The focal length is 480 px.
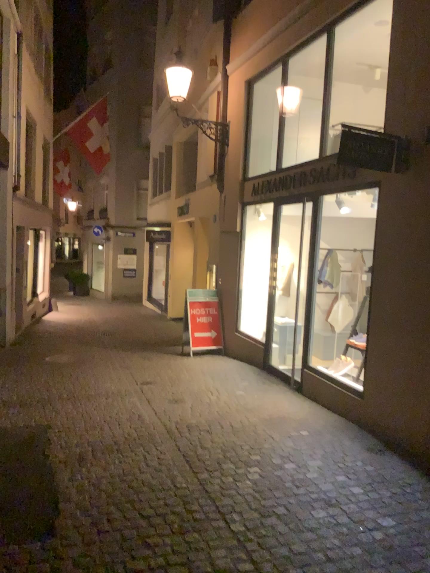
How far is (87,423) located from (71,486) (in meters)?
1.33

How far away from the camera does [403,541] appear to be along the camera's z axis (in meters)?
2.81

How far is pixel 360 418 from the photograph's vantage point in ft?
15.9

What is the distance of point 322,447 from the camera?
4258 millimetres

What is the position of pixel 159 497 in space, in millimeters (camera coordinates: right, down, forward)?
(-374, 1471, 3254)

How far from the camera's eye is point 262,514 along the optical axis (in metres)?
3.07

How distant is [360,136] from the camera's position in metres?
4.26

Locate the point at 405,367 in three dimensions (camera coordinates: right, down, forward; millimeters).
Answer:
(1713, 779, 4297)

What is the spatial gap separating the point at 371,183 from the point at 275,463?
9.22 feet

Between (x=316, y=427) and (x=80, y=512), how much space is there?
2.58m

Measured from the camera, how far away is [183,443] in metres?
4.29

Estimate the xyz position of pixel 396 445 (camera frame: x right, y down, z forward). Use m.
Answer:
(1.62, 1.47, 4.27)

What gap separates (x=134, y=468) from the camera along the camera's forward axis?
371cm

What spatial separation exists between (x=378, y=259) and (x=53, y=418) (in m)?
3.51

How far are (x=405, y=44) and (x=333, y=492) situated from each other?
382 centimetres

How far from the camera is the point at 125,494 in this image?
3266mm

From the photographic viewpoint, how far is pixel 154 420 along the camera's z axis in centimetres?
486
